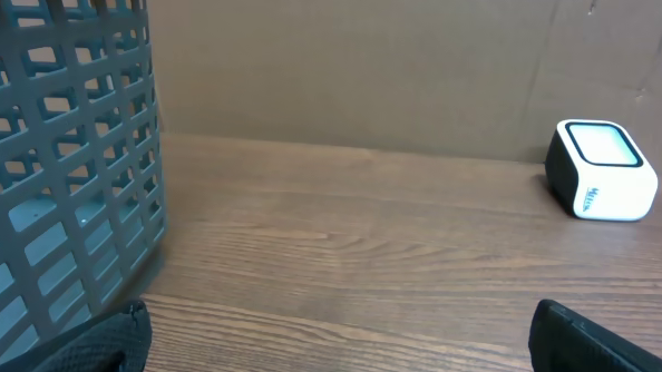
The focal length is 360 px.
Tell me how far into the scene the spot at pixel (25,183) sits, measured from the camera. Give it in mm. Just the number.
182
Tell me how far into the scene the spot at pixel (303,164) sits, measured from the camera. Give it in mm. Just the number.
567
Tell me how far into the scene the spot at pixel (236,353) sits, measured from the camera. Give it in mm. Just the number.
275
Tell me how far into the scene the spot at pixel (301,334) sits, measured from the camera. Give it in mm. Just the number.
291
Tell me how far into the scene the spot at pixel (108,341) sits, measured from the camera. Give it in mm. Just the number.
79
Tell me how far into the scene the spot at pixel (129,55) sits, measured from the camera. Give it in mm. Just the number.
255
